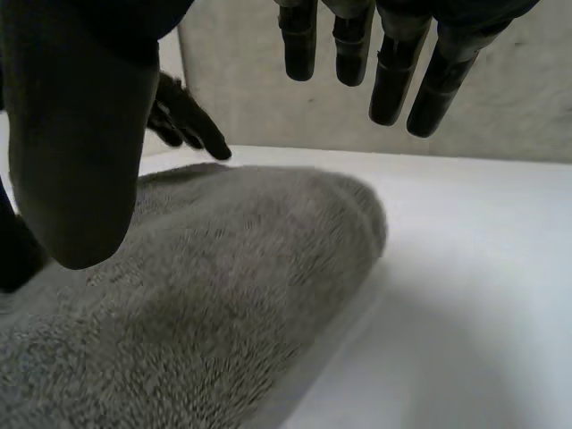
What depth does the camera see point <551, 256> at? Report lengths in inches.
11.4 inches.
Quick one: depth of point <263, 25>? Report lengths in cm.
71.9 centimeters.
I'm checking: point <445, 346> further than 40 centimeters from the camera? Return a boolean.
False
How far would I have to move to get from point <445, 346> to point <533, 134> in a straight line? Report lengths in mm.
449 millimeters.
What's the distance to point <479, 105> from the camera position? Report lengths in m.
0.546 meters.
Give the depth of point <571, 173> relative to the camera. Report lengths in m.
0.463 meters.
